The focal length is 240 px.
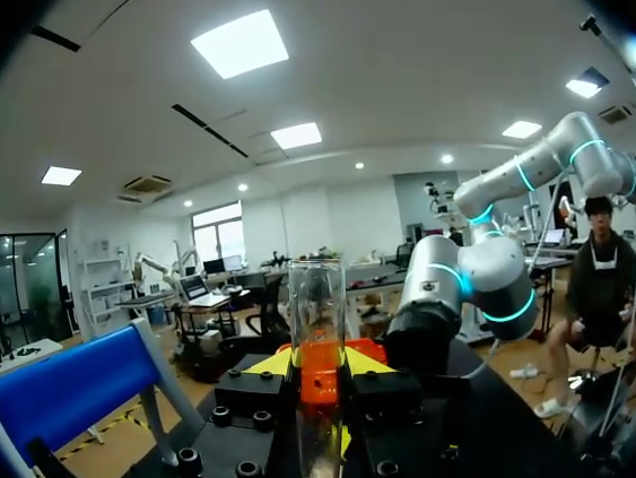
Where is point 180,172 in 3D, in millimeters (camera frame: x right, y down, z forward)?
(-2207, -1123, 3320)

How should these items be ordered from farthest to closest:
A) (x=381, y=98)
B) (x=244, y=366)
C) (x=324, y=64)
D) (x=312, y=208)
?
(x=312, y=208), (x=381, y=98), (x=324, y=64), (x=244, y=366)

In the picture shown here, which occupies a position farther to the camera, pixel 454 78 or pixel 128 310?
pixel 128 310

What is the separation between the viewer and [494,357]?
143.1 centimetres

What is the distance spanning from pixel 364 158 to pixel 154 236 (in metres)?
4.86

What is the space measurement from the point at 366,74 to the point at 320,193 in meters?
3.50

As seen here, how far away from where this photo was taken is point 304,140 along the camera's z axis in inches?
126.22

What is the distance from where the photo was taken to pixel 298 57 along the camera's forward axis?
61.85 inches

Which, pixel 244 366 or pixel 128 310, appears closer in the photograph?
pixel 244 366

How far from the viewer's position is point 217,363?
6.984 feet

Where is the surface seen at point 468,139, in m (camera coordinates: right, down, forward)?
(2.623, -1.817, 3.373)

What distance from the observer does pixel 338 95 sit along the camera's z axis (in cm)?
223.1

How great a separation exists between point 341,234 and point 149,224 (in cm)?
446.7

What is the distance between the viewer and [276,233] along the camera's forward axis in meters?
5.32

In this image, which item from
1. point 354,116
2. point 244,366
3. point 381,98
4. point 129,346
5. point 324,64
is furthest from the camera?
point 354,116

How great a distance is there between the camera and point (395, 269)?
2.35 metres

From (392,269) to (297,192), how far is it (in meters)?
3.46

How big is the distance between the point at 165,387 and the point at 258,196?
541.5cm

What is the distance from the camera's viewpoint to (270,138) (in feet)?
9.93

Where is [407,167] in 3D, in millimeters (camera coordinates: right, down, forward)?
(1919, -1570, 4805)

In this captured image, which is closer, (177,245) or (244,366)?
(244,366)

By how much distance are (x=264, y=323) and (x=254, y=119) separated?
2.24 meters

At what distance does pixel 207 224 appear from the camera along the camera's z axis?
5.40 meters
